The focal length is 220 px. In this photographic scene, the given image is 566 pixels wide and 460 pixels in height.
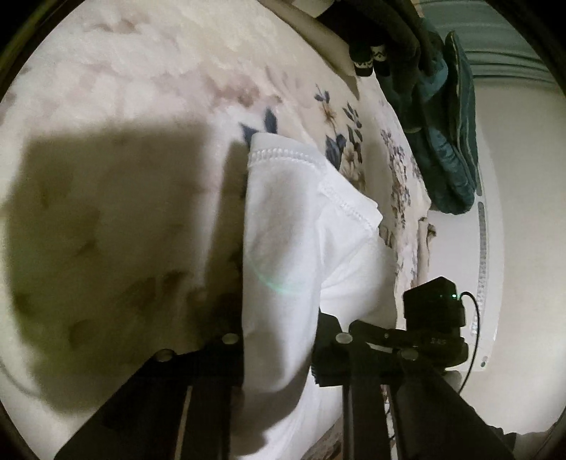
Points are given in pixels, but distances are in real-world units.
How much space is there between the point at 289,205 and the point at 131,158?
0.247 feet

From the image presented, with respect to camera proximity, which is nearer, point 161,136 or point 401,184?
point 161,136

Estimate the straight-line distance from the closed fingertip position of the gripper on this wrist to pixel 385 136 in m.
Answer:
0.366

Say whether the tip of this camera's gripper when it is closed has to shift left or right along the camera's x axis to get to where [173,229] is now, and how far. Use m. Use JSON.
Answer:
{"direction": "left", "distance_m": 0.051}

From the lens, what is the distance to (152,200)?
82mm

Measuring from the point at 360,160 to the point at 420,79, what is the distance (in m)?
0.410

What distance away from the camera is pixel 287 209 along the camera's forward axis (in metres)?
0.091

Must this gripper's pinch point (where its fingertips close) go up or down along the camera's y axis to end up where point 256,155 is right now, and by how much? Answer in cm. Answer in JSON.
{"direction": "up", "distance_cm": 7.4}

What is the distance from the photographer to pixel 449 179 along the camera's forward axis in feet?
1.891

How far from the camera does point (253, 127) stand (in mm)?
123

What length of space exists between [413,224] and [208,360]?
55.9cm

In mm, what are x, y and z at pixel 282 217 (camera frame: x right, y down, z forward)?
(-1, -10, 91)

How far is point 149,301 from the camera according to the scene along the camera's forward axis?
8.1cm

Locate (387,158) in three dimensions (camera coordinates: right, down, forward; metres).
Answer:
(0.183, -0.148, 0.338)

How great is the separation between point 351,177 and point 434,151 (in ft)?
1.624

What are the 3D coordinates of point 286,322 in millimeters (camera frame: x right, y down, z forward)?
(0, 31, 79)

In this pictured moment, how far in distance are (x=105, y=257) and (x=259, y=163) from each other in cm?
8.0

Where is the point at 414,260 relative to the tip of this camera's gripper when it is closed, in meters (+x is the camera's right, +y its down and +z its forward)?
(0.357, 0.019, 0.388)

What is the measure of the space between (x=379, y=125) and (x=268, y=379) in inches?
15.84

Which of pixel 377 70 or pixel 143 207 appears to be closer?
pixel 143 207

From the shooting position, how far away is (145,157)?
3.06 inches

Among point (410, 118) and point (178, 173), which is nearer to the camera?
point (178, 173)

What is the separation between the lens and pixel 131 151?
72 millimetres

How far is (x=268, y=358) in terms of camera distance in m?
0.074

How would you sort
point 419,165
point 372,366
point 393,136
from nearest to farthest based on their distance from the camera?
point 372,366
point 393,136
point 419,165

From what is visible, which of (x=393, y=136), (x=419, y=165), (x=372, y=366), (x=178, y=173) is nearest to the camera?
(x=372, y=366)

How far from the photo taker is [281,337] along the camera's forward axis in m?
0.077
